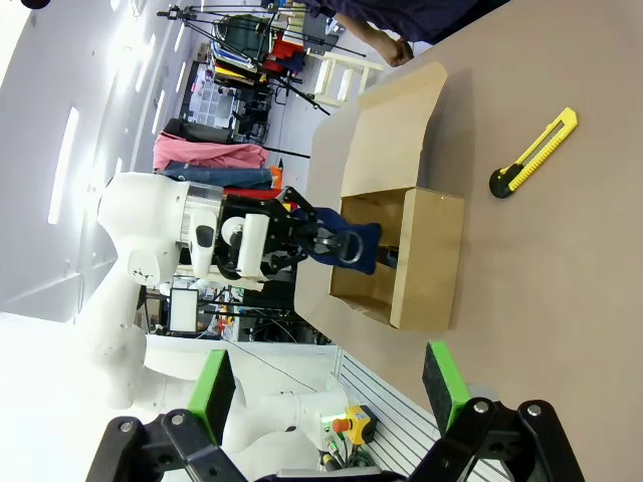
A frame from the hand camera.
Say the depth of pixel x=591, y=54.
~27 cm
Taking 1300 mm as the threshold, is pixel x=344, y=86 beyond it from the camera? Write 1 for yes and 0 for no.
1
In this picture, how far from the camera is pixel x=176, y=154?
~203 cm
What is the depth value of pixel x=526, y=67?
~36 cm
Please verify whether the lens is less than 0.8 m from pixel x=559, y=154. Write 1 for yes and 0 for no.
1
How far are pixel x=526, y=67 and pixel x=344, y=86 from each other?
~281 cm
